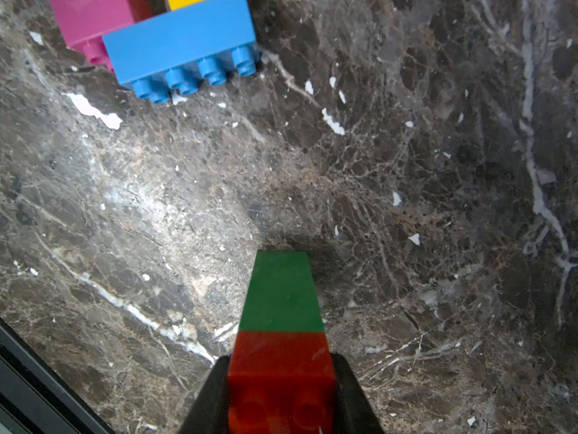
depth reading for the spot at (453, 349) - 7.7in.
the spot at (138, 130) range from camera - 5.8in.
the spot at (287, 70) depth value - 5.7in.
camera range to the spot at (334, 308) - 7.1in.
